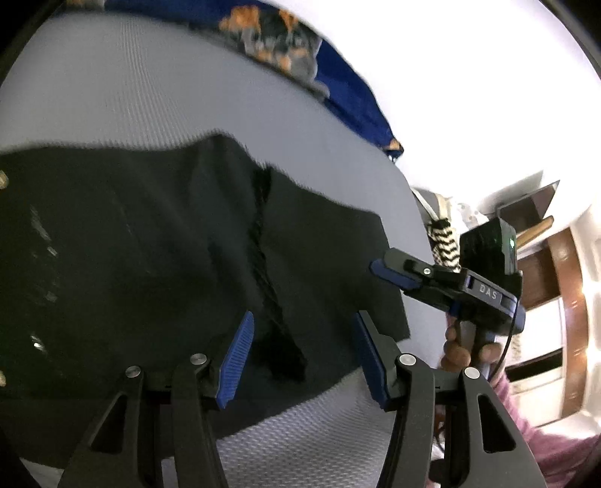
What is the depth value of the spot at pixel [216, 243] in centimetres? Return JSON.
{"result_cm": 18.8}
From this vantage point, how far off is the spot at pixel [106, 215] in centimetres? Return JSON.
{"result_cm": 13.1}
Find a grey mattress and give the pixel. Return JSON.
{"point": [150, 94]}
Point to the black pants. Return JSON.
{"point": [150, 244]}
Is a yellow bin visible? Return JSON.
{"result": false}
